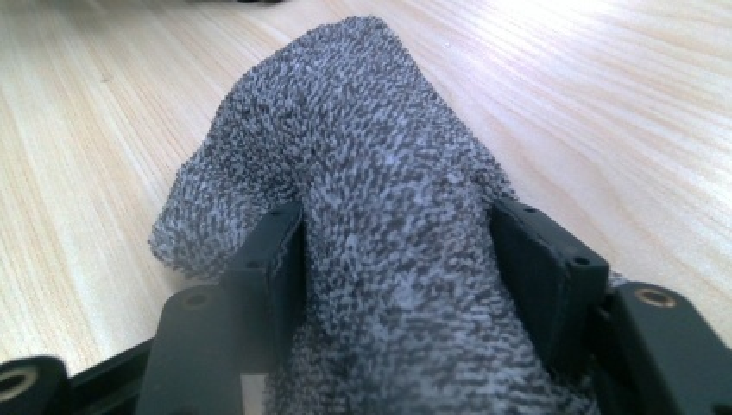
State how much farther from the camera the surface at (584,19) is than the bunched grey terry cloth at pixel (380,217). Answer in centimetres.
10.0 cm

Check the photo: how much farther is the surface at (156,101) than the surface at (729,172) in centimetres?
4.4 cm

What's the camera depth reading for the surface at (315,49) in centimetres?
10.1 cm

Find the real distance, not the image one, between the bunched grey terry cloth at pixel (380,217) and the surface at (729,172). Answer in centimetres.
12.8 cm

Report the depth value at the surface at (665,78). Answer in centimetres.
14.9 cm

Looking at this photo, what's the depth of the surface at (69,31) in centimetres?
20.6 cm

